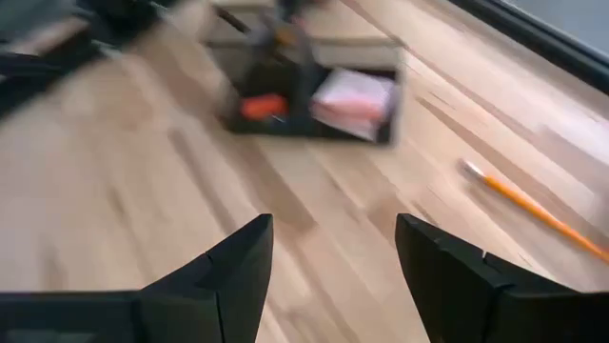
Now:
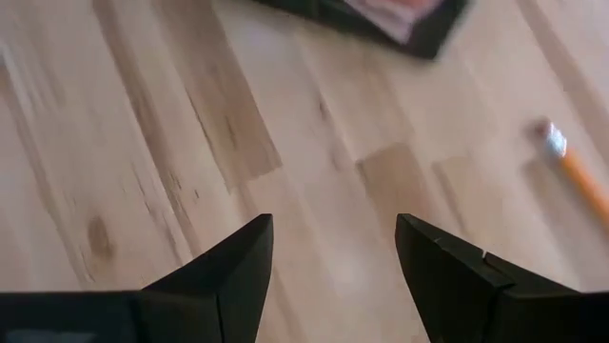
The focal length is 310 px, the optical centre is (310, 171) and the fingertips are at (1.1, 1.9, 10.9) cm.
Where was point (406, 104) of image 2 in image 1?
[385, 171]
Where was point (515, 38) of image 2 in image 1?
[432, 124]
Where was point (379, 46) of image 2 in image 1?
[360, 144]
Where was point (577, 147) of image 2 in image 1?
[490, 172]
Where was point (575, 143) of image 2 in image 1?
[488, 170]
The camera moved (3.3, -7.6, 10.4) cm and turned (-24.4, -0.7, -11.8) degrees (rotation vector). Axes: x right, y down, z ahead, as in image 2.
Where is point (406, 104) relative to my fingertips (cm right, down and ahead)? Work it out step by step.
Same point in image 1: (385, 171)
Lens distortion: small
With the camera's turn undone = (385, 171) rotated by (24.4, 0.7, 11.8) degrees = (408, 49)
Parallax in y = 49 - 104 = -55 px
Pixels from centre = 49 - 171 = -122 px
Depth = (focal length * move down - pixels from centre * move ahead) / parallax = (310 * (-7.6) - (-122) * 10.4) / (-55) = (-2356 - (-1268.8)) / (-55) = -1087.2 / (-55) = 19.8 cm
Right of the camera = (x - centre x) * depth / focal length = (406 - 310) * 19.8 / 310 = 6.1 cm
Down from the camera = (y - centre y) * depth / focal length = (104 - 171) * 19.8 / 310 = -4.3 cm
Offset = (right, down, depth) - fingertips = (6.1, -4.3, 19.8) - (1.1, 1.9, 10.9) = (5.0, -6.2, 8.9) cm
If I closed now, would that point be between the fingertips? no
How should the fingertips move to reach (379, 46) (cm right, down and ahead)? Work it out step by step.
Same point in image 1: (360, 144)
Lens distortion: small
With the camera's turn undone = (360, 144) rotated by (24.4, 0.7, 11.8) degrees = (391, 11)
Parallax in y = 11 - 46 = -35 px
Pixels from centre = 11 - 171 = -160 px
Depth = (focal length * move down - pixels from centre * move ahead) / parallax = (310 * (-7.6) - (-160) * 10.4) / (-35) = (-2356 - (-1664)) / (-35) = -692 / (-35) = 19.8 cm
Right of the camera = (x - centre x) * depth / focal length = (379 - 310) * 19.8 / 310 = 4.4 cm
Down from the camera = (y - centre y) * depth / focal length = (46 - 171) * 19.8 / 310 = -8.0 cm
Offset = (right, down, depth) - fingertips = (4.4, -8.0, 19.8) - (1.1, 1.9, 10.9) = (3.3, -9.9, 8.9) cm
If I closed now, would that point be between the fingertips? no
